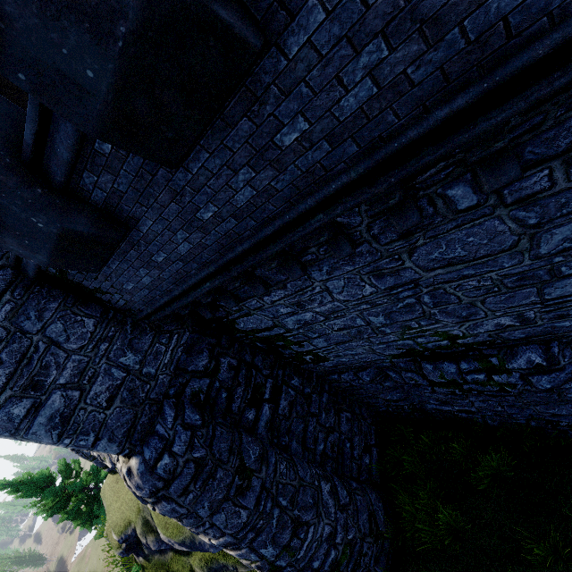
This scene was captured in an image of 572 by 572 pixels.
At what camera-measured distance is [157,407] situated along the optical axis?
6938mm

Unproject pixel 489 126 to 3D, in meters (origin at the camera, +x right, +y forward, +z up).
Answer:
(1.66, 2.33, 1.30)

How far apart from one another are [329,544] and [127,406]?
625cm

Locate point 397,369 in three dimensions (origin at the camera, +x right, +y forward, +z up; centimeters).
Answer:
(327, 840, -245)

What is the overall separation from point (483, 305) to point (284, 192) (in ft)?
14.3

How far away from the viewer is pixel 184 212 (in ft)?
11.8

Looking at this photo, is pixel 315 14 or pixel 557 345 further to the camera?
pixel 557 345

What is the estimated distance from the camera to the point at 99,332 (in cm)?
650

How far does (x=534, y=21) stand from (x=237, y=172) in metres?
2.41

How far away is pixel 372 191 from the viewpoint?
303 centimetres

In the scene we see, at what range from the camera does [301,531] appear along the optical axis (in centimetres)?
711

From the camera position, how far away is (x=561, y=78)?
6.61 feet

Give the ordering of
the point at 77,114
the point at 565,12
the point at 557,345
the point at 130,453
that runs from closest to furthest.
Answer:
the point at 565,12 → the point at 77,114 → the point at 557,345 → the point at 130,453

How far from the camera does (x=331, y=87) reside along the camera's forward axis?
2207mm

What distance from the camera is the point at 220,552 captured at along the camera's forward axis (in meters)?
9.73

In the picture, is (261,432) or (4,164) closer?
(4,164)

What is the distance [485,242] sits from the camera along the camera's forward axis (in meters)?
3.94

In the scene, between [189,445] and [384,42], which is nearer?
[384,42]

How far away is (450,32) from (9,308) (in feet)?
25.4

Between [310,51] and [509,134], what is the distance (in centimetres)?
212

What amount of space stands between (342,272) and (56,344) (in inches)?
237

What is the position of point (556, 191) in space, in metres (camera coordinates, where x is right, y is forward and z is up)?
(3.00, 3.17, 1.05)

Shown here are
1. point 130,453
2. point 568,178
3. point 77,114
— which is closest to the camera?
point 77,114
